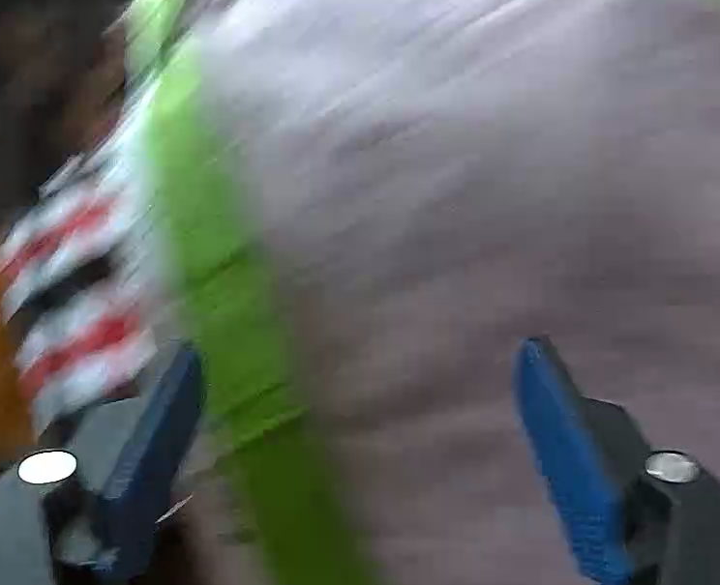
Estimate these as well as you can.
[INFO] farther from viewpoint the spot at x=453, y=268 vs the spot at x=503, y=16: the spot at x=503, y=16
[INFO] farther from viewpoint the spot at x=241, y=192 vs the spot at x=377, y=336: the spot at x=241, y=192
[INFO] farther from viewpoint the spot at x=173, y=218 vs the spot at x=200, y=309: the spot at x=173, y=218
